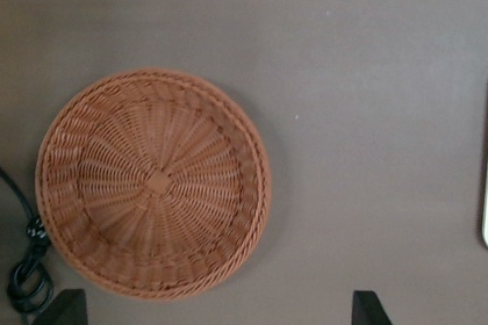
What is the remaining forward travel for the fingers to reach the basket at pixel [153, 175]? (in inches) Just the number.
16.9
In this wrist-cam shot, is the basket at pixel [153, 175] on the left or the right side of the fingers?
left
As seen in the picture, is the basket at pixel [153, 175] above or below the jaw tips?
above
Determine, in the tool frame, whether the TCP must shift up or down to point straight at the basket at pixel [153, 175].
down
